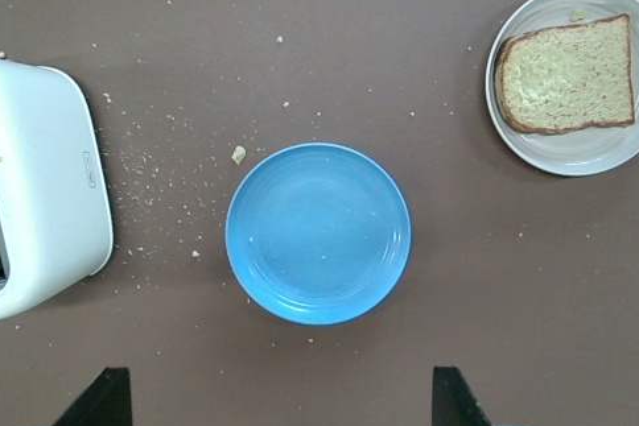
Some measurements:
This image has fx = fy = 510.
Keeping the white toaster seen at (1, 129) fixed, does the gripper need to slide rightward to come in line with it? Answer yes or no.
no

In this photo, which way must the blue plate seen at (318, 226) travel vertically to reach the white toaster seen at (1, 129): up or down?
up

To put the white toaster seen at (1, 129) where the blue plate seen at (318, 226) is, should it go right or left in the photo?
right

